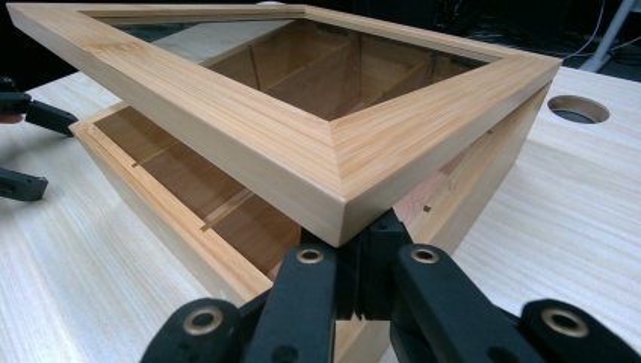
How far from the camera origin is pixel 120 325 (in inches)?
7.67

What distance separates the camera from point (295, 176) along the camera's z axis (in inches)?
2.93

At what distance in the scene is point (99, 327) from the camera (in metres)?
0.195

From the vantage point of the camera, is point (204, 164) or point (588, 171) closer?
point (204, 164)

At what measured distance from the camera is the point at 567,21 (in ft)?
6.052

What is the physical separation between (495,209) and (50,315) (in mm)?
301

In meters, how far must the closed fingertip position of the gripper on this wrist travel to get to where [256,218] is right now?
0.072

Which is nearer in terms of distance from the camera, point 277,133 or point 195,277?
point 277,133

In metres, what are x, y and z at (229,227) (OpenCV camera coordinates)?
(-0.043, 0.022, 0.157)

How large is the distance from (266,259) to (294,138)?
0.122 metres

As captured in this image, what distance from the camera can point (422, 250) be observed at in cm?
7.2

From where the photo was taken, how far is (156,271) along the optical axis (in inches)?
8.65

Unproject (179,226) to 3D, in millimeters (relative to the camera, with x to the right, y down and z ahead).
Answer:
(-64, 20, 148)

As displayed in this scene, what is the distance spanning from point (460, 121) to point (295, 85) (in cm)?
15.9

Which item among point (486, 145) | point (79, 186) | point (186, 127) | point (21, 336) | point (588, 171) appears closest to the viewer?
point (186, 127)

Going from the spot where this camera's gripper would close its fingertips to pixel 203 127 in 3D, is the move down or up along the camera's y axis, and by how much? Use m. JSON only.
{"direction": "up", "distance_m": 0.022}

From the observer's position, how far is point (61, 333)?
19.4cm

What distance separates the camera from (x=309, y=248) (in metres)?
0.074

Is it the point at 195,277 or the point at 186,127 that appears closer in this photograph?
the point at 186,127

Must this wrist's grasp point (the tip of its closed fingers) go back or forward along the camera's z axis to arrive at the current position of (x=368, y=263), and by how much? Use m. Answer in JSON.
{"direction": "back", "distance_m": 0.034}

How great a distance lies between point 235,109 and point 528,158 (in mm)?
261

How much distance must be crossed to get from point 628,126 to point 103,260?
43.9 centimetres

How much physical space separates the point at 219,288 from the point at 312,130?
0.315 feet

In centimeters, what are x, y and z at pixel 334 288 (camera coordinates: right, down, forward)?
(0.3, 2.0, 6.2)

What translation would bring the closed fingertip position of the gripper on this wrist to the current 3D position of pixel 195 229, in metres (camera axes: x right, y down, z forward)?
(-0.064, 0.015, 0.034)

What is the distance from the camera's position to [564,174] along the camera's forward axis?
25.2 centimetres

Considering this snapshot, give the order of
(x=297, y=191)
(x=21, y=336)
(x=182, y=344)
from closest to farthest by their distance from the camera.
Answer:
1. (x=182, y=344)
2. (x=297, y=191)
3. (x=21, y=336)
